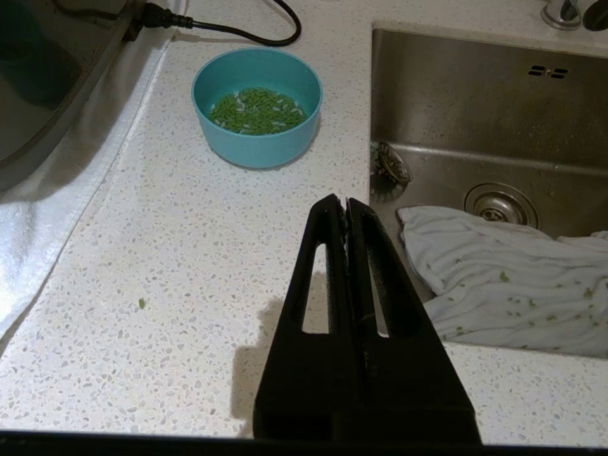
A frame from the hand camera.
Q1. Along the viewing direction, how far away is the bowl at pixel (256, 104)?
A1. 37.8 cm

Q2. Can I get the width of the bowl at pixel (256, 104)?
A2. 10.6 cm

